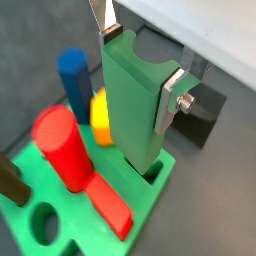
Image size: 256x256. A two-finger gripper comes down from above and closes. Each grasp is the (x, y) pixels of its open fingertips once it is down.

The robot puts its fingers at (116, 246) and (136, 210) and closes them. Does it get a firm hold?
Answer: Yes

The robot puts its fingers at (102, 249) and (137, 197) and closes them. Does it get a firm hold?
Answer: Yes

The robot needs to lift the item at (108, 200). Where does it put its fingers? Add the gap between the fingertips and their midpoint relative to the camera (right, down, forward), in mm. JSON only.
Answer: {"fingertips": [[98, 227], [121, 191]], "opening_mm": 48, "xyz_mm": [-20, 84, 220]}

